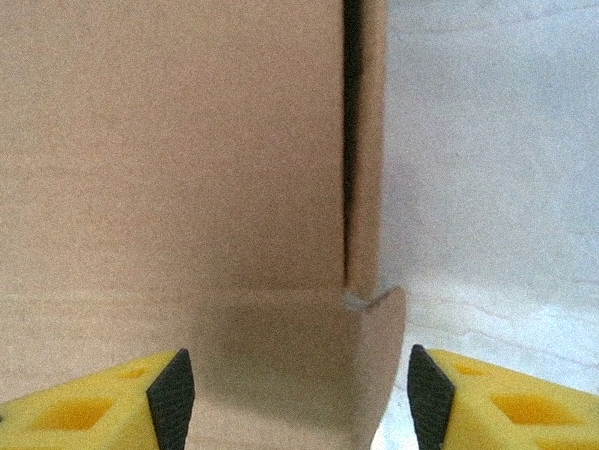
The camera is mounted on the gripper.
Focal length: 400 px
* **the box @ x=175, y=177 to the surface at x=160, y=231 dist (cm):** 1.9
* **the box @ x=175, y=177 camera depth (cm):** 13.0
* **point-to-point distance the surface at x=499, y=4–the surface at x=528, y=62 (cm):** 2.1
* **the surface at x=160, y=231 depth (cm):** 13.3
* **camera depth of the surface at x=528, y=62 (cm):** 13.1
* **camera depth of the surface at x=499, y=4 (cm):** 13.1
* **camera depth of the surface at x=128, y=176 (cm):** 13.3
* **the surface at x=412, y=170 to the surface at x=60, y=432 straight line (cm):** 12.1
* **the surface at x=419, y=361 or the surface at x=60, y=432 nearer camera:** surface at x=60, y=432
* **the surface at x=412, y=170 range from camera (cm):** 14.0
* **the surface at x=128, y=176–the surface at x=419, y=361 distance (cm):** 10.5
